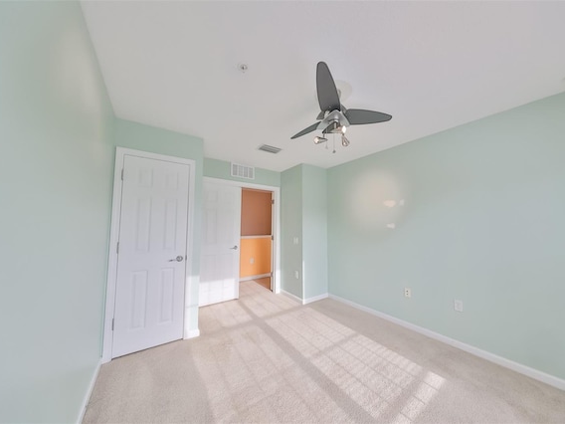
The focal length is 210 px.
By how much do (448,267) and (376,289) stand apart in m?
1.02

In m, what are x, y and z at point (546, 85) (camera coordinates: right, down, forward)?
(2.13, -1.02, 1.65)

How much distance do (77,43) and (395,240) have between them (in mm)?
3434

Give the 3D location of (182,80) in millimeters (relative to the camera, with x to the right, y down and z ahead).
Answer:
(-785, -1045, 1714)

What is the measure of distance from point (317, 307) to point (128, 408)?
8.21ft

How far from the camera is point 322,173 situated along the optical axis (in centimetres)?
403

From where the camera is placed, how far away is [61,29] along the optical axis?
39.1 inches

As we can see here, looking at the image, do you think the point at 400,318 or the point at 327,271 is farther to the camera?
the point at 327,271

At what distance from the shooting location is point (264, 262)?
18.0 ft

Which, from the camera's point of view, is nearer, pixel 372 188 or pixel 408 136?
pixel 408 136

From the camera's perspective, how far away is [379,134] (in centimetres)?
260

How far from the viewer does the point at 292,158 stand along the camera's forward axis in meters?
3.51

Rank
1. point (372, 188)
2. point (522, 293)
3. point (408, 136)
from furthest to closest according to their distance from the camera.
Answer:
point (372, 188) → point (408, 136) → point (522, 293)

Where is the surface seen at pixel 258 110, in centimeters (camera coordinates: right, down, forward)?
(-23, -100, 211)

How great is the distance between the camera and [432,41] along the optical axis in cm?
130

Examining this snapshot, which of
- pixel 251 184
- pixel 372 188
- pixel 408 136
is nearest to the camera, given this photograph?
pixel 408 136

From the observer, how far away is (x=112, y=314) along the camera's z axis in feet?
7.09

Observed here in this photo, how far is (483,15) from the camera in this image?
1139mm

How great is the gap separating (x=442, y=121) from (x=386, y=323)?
2.58m

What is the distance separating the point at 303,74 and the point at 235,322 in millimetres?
2931

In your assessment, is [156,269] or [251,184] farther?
[251,184]

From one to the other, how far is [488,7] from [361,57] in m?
0.65

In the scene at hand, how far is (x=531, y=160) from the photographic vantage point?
1.86 meters
